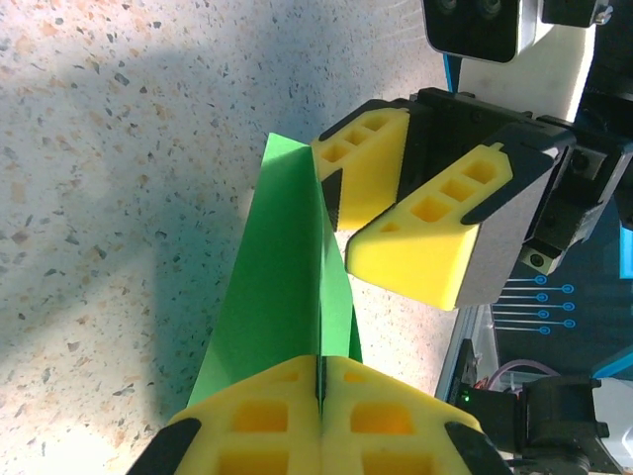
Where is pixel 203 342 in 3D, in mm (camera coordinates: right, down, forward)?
(-43, 40, 147)

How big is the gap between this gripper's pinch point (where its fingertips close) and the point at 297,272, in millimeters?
39

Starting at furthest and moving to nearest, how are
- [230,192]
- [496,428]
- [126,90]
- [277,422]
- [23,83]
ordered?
[496,428] → [230,192] → [126,90] → [23,83] → [277,422]

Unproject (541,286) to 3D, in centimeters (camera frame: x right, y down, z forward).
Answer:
(39.4, 8.7, 66.9)

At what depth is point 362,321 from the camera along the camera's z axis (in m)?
0.264

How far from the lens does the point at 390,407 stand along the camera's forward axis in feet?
0.228

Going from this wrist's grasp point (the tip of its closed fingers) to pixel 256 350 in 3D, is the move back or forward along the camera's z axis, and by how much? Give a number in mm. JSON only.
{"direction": "forward", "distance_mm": 32}

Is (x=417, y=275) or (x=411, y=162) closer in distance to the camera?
(x=417, y=275)

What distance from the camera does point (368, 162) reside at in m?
0.155

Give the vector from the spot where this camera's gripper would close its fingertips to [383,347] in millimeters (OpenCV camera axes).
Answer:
(49, 50, 198)

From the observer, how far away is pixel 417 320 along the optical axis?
363 mm

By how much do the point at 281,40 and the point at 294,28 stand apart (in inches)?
0.68

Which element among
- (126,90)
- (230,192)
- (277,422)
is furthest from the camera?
(230,192)

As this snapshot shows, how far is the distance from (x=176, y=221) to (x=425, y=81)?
38.3 cm

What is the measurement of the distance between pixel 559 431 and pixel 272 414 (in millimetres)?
403

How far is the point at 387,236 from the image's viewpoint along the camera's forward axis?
120mm

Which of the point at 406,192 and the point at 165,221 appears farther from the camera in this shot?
the point at 406,192

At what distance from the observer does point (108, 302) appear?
0.117 meters

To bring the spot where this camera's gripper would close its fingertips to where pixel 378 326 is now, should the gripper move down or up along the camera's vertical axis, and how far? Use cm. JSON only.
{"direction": "down", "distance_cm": 3.2}

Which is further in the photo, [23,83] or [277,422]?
[23,83]

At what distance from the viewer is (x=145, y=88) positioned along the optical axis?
131mm

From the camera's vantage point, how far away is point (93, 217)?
0.114 m

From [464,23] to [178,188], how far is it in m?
0.122

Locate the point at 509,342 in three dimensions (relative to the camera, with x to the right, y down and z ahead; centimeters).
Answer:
(37.8, 20.7, 74.7)

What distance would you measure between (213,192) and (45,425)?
9.2 centimetres

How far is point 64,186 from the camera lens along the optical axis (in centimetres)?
10.8

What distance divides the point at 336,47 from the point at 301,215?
173 millimetres
